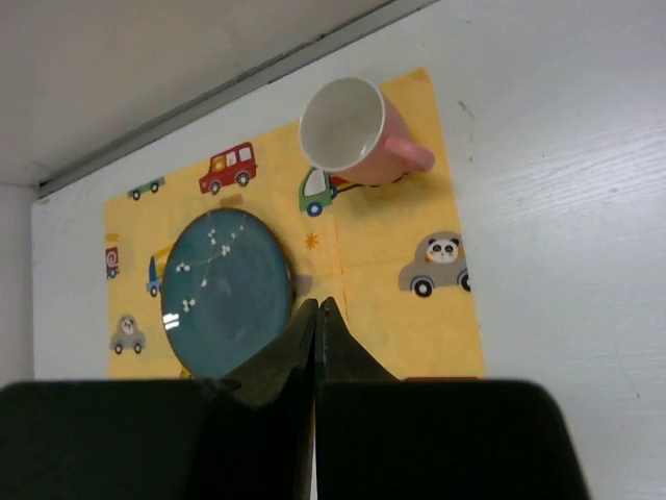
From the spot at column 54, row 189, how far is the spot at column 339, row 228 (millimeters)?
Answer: 630
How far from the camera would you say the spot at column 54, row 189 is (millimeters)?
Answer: 767
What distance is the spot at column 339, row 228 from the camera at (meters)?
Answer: 0.445
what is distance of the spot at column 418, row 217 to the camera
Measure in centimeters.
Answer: 40.1
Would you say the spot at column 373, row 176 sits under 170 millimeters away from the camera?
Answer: No.
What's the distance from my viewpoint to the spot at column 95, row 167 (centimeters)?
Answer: 70.1
